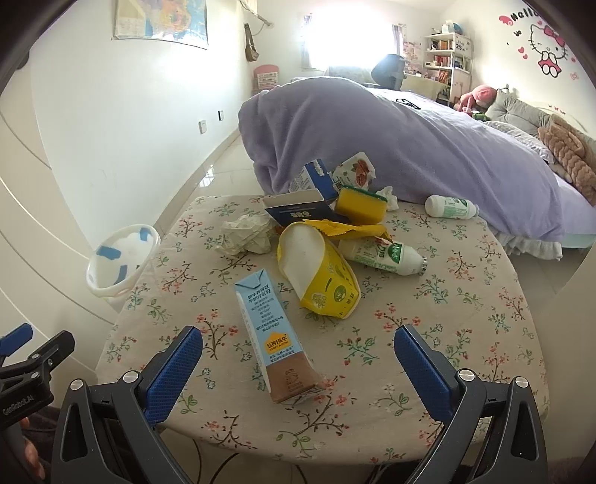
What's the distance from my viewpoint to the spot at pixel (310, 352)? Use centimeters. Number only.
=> 21.4
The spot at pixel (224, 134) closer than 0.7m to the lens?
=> No.
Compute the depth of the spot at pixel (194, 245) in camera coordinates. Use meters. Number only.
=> 0.329
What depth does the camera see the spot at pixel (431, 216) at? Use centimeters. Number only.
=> 35.6
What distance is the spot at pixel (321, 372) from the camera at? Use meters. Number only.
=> 0.199
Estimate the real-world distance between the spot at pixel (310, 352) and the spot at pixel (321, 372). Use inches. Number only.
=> 0.9
